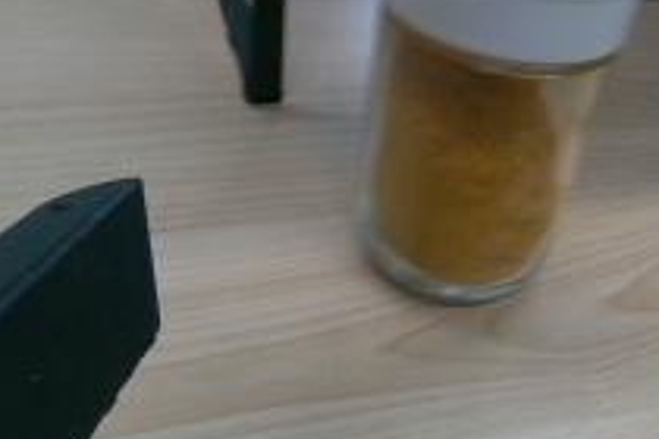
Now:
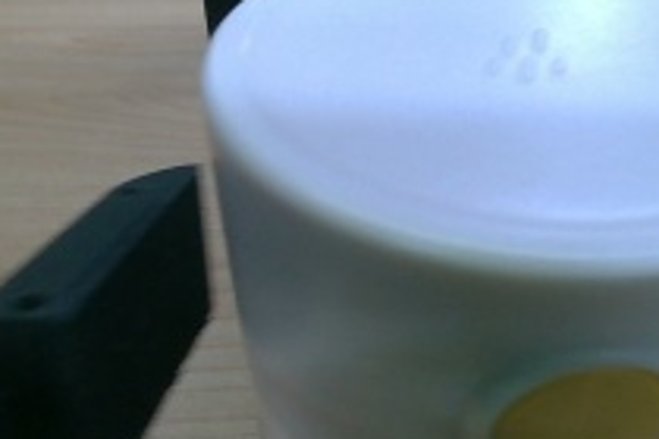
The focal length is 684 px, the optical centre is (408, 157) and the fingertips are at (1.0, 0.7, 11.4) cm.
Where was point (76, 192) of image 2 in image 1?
[76, 53]
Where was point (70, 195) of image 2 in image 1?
[71, 55]
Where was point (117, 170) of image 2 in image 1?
[107, 40]
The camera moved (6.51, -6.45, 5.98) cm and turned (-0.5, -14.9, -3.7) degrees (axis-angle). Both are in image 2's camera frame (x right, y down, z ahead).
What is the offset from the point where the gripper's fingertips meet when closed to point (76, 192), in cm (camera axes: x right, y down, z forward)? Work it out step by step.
Match in image 1: (76, 53)
Lens distortion: small
Without the rotation = (76, 53) rotated by (0.5, 14.9, 3.7) degrees = (281, 42)
Parallax in x = 281 - 76 = 205 px
Pixels from centre = 281 - 408 = -127 px
Depth = (focal length × move right - pixels from centre × move ahead) / parallax = (684 × 6.51 - (-127) × 5.98) / 205 = (4452.84 - (-759.46)) / 205 = 5212.3 / 205 = 25.4 cm
Right of the camera = (x - centre x) × depth / focal length = (76 - 408) × 25.4 / 684 = -12.3 cm
Down from the camera = (y - centre y) × depth / focal length = (192 - 157) × 25.4 / 684 = 1.3 cm
From the fingertips = (right, down, depth) - fingertips = (-12.3, 1.3, 25.4) - (1.0, 0.7, 11.4) = (-13.3, 0.6, 14.0) cm
Between the fingers? no
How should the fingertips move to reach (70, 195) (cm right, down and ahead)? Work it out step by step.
Match in image 1: (71, 55)
Lens distortion: small
Without the rotation = (71, 55) rotated by (0.5, 14.9, 3.7) degrees = (277, 43)
Parallax in x = 277 - 70 = 207 px
Pixels from centre = 277 - 408 = -131 px
Depth = (focal length × move right - pixels from centre × move ahead) / parallax = (684 × 6.51 - (-131) × 5.98) / 207 = (4452.84 - (-783.38)) / 207 = 5236.22 / 207 = 25.3 cm
Right of the camera = (x - centre x) × depth / focal length = (70 - 408) × 25.3 / 684 = -12.5 cm
Down from the camera = (y - centre y) × depth / focal length = (195 - 157) × 25.3 / 684 = 1.4 cm
From the fingertips = (right, down, depth) - fingertips = (-12.5, 1.4, 25.3) - (1.0, 0.7, 11.4) = (-13.5, 0.7, 13.9) cm
Between the fingers? no
